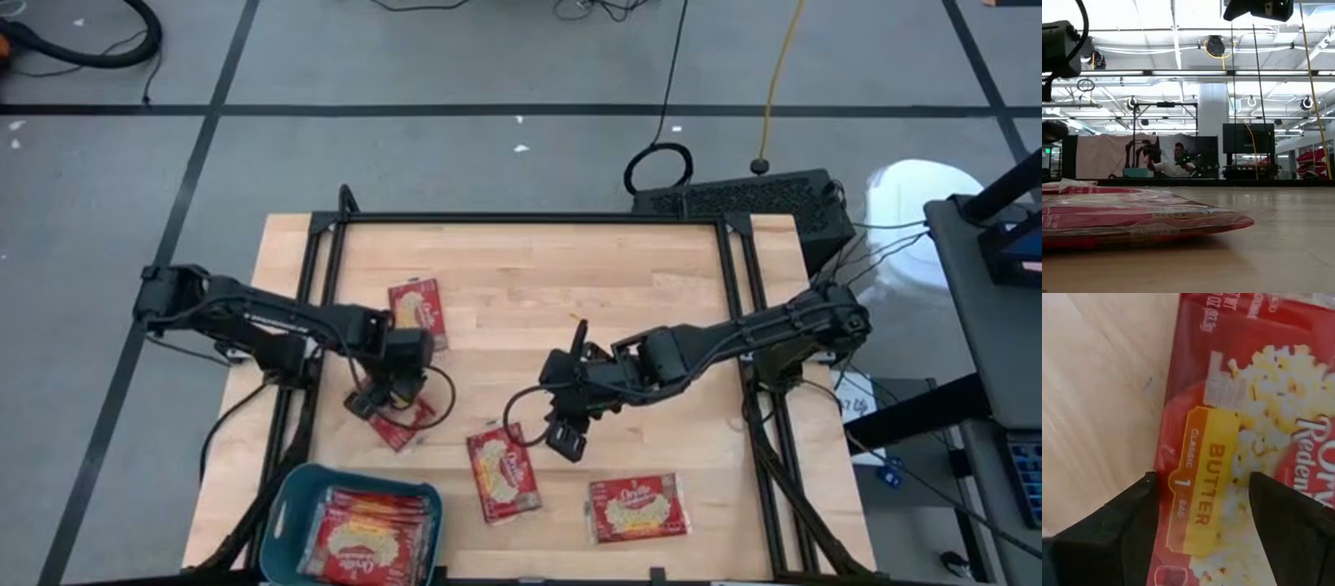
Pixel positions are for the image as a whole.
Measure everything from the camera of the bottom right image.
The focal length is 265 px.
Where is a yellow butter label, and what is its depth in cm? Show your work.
Pixel: (1206, 484)
Edges: (1185, 553), (1212, 408)
Span in the image = √((1212 − 1185)² + (553 − 408)²) = 147 px
Physical span ≈ 6.1 cm
Distance from the camera = focal length × physical span ÷ span in the image = 265 × 6.1 ÷ 147 = 11.0 cm
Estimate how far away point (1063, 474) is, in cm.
11.8
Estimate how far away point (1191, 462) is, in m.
0.104
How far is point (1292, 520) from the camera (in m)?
0.073
